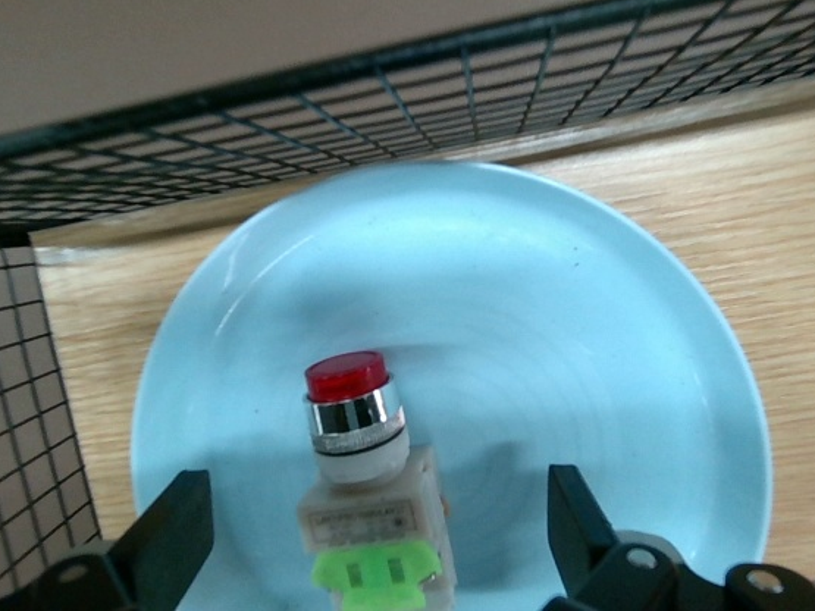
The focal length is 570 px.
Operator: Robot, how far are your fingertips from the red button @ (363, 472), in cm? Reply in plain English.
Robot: The separation between the fingertips and the red button @ (363, 472) measures 1.1 cm.
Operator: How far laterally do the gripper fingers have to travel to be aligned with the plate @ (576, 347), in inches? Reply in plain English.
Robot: To line the gripper up with the plate @ (576, 347), it needs to move 2.3 in to the right.
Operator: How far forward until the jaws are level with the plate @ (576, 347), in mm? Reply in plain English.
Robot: Measured along the approach axis, the fingertips are short of the plate @ (576, 347) by 13 mm.
